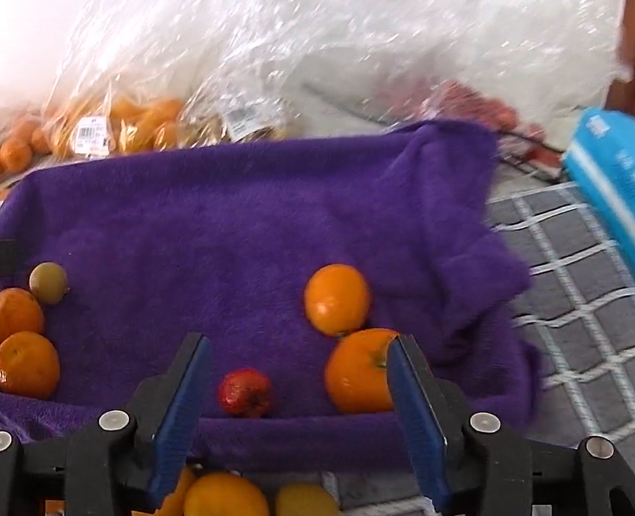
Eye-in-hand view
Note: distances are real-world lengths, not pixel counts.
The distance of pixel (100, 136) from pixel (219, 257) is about 20.2 cm.
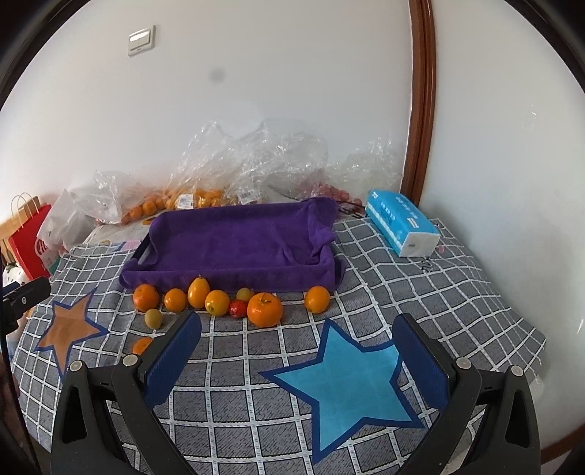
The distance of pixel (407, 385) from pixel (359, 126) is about 60.8 cm.
